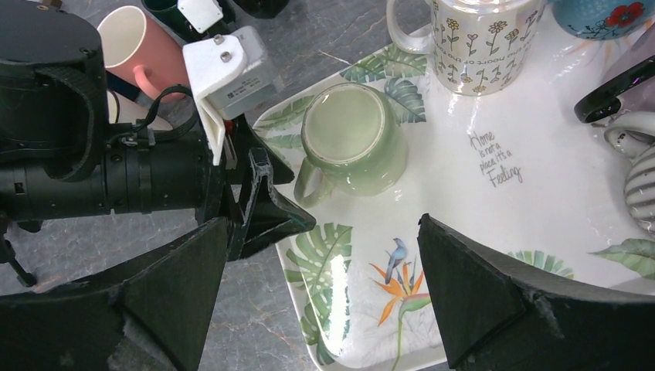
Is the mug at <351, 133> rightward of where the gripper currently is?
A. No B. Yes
B. Yes
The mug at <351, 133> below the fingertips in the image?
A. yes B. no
B. no
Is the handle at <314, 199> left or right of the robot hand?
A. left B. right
A. left
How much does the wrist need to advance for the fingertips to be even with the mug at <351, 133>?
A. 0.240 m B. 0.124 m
B. 0.124 m
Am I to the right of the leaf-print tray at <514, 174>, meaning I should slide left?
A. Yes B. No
B. No
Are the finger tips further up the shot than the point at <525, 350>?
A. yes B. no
A. yes
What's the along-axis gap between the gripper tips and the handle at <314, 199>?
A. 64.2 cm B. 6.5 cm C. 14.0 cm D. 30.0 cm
C. 14.0 cm
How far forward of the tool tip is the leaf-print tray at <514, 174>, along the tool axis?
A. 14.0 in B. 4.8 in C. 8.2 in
B. 4.8 in
